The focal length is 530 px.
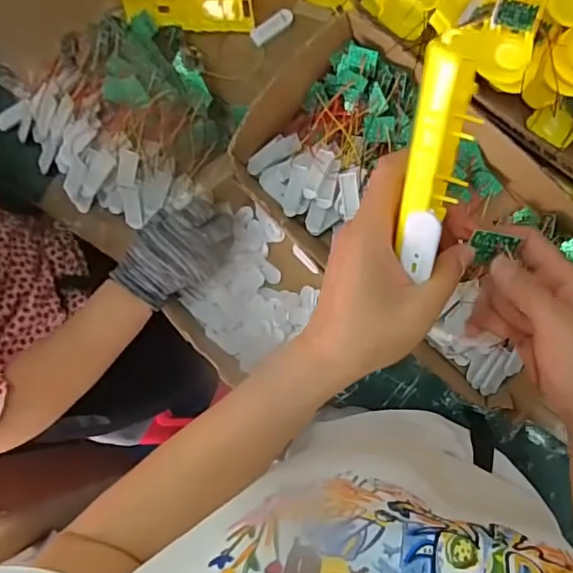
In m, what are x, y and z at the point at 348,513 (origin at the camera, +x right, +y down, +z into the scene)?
(0.030, 0.110, 0.243)

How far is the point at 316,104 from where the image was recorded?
0.645m

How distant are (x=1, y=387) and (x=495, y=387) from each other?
0.522 m

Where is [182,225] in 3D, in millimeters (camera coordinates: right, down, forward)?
(-105, -61, 610)

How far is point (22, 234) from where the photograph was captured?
2.442 ft

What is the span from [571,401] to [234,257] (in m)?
0.454

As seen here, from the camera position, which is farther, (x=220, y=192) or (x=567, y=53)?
(x=220, y=192)

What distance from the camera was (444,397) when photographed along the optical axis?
2.014 ft

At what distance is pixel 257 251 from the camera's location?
67.2 cm

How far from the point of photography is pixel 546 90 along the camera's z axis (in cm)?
53.8

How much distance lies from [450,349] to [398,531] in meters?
0.388

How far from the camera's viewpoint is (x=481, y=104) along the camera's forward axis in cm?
55.6

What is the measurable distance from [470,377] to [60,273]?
550 mm

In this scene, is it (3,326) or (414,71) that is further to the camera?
(3,326)

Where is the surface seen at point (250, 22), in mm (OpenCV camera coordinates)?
(-35, -319, 713)

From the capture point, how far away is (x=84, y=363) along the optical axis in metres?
0.628

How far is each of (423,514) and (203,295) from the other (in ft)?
1.484

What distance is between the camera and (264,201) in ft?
2.036

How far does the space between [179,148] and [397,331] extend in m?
0.488

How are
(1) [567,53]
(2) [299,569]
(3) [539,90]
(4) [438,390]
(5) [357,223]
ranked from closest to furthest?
(2) [299,569]
(5) [357,223]
(1) [567,53]
(3) [539,90]
(4) [438,390]

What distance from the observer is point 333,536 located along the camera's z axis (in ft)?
0.746

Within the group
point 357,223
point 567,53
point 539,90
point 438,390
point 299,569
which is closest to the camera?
point 299,569

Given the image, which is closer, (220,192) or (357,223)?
(357,223)
